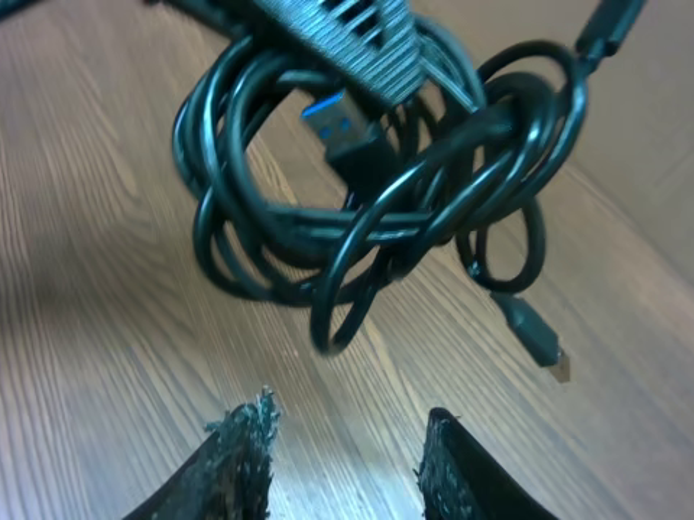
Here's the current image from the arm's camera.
1. Along the viewing direction, how far away is the spot at pixel (297,340)?
About 46.3 cm.
2. Depth estimate for the spot at pixel (349,423), please.
About 42.6 cm.
3. Report the point-to-point distance between the spot at pixel (535,380) and the spot at pixel (446,441).
About 43.6 cm.
4. How far back from the lens is the spot at pixel (576,224)?
About 58.1 cm.
5. Between the spot at pixel (146,42) and the spot at pixel (535,380), which is nearer the lens?
The spot at pixel (535,380).
